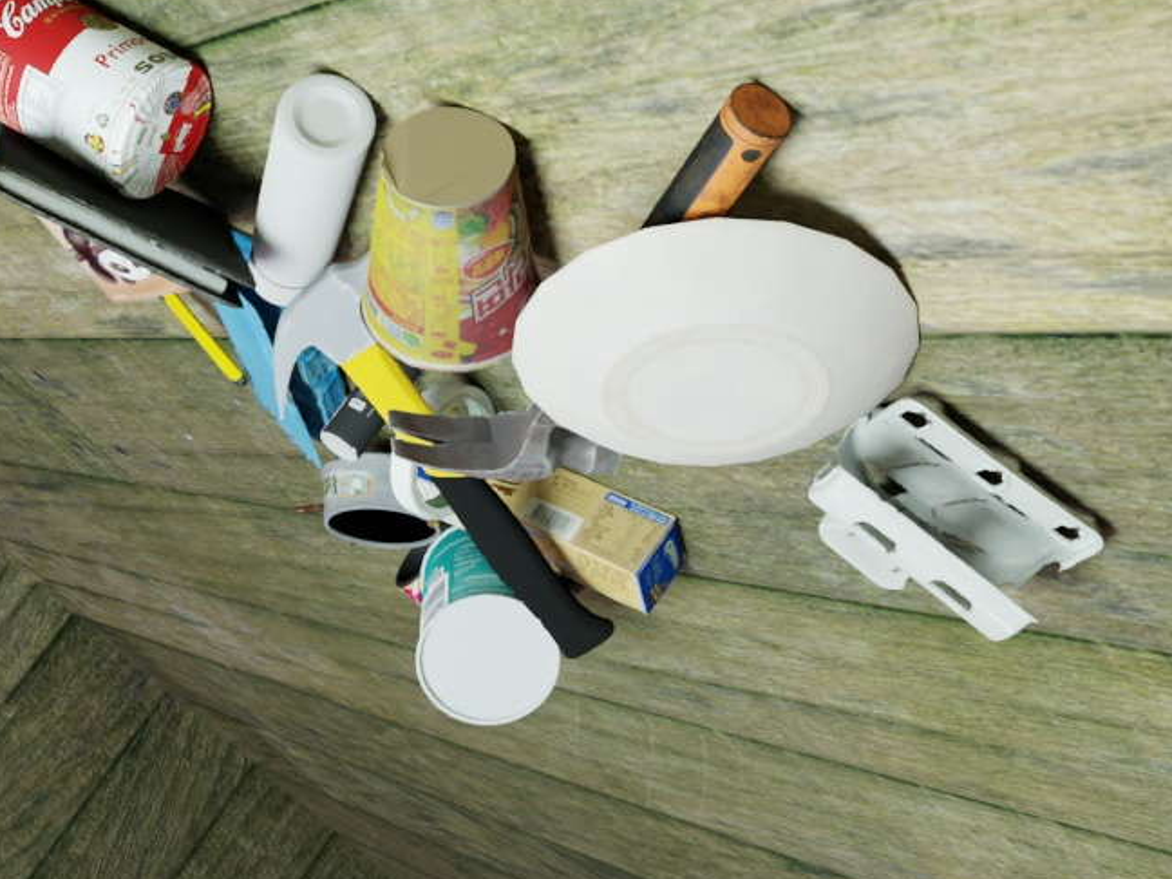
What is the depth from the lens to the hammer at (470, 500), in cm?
105.9
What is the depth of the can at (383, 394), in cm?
113.5
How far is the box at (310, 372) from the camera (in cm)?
121.6
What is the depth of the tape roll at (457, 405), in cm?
111.0
